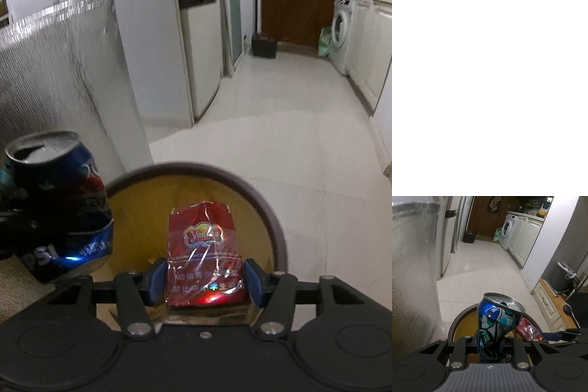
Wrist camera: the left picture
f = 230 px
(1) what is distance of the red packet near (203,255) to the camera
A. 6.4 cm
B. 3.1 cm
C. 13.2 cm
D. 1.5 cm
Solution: C. 13.2 cm
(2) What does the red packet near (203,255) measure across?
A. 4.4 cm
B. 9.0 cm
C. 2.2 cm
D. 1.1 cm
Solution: A. 4.4 cm
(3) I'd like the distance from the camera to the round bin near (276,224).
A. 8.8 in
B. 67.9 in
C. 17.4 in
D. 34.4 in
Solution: A. 8.8 in
